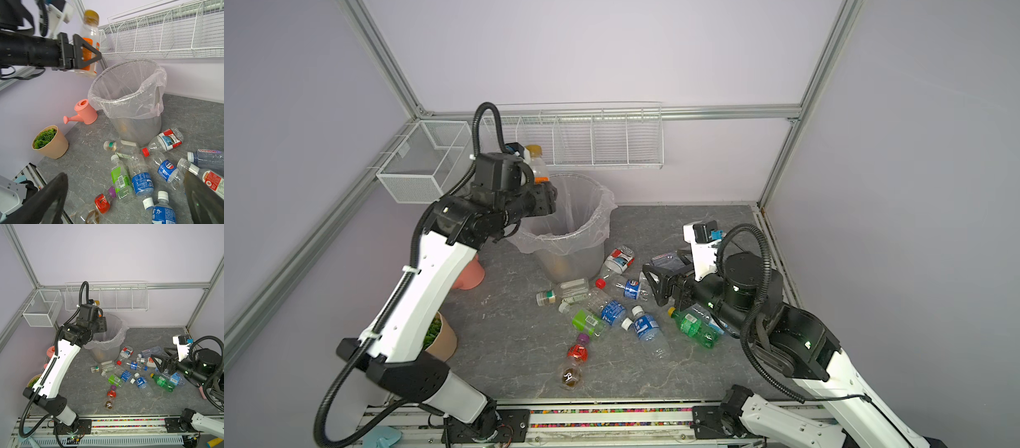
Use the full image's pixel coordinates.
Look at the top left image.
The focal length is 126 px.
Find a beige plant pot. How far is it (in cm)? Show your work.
Pixel: (51, 141)
Edge pixels: (39, 133), (65, 152)
Apparent span = √((65 - 39)² + (152 - 133)²) = 32 px
Real span ≈ 16.6 cm
Depth = focal length · real span / apparent span = 126 · 16.6 / 32 = 65.4 cm
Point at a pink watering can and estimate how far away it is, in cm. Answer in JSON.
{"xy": [84, 113], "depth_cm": 73.3}
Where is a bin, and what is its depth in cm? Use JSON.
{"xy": [128, 100], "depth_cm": 37.3}
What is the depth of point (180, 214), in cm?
37.4
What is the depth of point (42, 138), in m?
0.636
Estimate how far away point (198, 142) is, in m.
0.504
